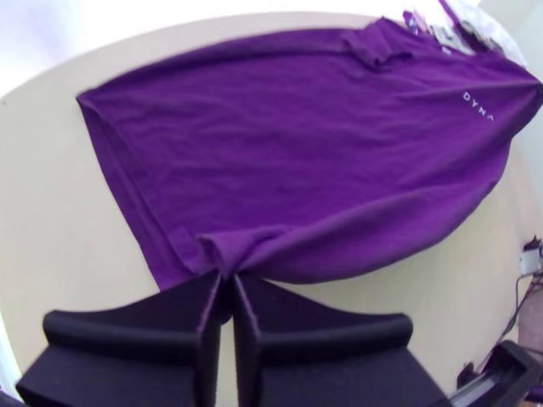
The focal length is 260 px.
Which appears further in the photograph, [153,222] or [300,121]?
[300,121]

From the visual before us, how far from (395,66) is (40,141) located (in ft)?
1.914

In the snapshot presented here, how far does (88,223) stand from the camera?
0.760 feet

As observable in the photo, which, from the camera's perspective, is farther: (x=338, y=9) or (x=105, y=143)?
(x=338, y=9)

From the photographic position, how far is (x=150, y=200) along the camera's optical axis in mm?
253

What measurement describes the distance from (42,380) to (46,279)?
284mm

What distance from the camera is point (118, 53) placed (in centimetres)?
30.2

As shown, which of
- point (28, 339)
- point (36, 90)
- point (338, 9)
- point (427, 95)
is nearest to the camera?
point (28, 339)

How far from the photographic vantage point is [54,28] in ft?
0.795

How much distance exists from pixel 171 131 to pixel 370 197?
24.7 centimetres

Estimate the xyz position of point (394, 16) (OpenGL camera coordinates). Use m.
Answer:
(0.357, 0.494, -0.507)

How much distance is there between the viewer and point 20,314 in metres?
0.178

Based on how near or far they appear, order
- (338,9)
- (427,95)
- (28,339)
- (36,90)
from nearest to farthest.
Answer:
(28,339) → (36,90) → (427,95) → (338,9)

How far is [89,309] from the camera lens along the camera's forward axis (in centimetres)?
20.7

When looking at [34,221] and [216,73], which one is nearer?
[34,221]

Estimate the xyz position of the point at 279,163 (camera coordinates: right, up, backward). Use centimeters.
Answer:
(1.0, 4.6, -29.3)

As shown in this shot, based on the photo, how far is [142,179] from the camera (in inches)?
10.10

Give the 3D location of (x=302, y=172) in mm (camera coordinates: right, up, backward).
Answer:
(36, 35, -295)

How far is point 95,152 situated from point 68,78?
16.6cm

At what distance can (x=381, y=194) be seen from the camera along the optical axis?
0.304 metres

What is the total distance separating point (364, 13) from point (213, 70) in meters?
0.440

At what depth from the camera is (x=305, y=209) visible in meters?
0.281

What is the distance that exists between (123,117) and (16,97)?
0.249 meters
